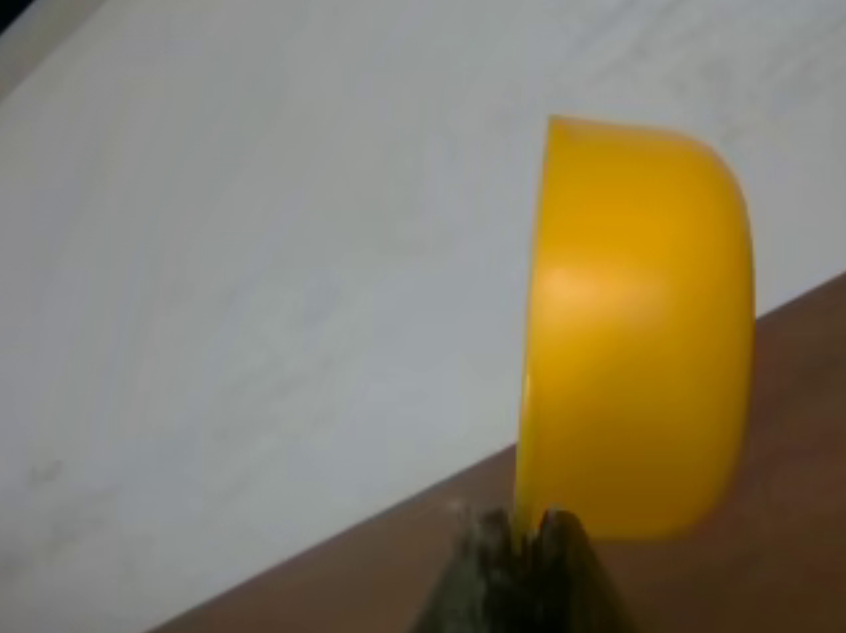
Query: How much jaw opening does the bright yellow scoop located at (639, 331) require? Roughly is fine.
Result: ~3 centimetres
Query: Roughly how long would you say the bright yellow scoop located at (639, 331) is? Roughly is fine.
Result: ~5 centimetres
